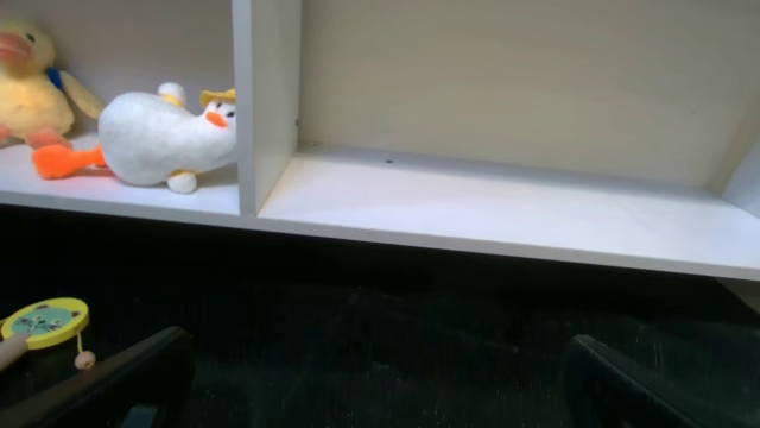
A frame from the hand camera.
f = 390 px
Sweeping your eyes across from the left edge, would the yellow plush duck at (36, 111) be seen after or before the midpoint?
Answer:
Before
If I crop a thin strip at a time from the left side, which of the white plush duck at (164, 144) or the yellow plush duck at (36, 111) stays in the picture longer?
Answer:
The white plush duck
